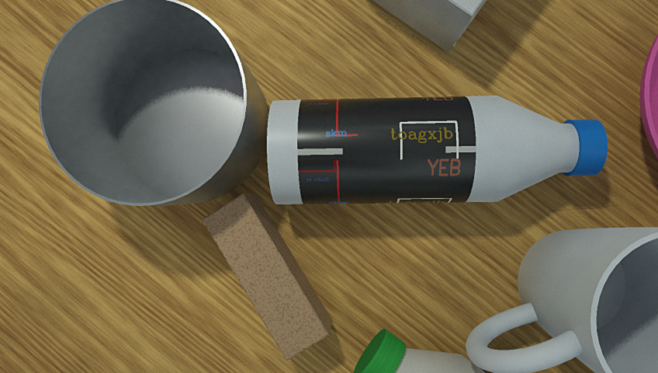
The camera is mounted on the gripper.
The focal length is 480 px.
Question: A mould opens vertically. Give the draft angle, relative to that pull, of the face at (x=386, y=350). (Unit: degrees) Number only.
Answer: 54

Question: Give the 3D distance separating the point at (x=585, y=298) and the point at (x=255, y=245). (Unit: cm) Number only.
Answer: 15.6

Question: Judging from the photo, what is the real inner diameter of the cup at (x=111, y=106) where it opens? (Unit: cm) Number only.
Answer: 9.7

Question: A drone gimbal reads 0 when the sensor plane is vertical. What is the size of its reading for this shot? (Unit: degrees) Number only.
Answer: 86

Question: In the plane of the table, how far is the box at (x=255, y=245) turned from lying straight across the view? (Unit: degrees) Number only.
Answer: 58

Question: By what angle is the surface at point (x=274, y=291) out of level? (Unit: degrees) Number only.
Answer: 0

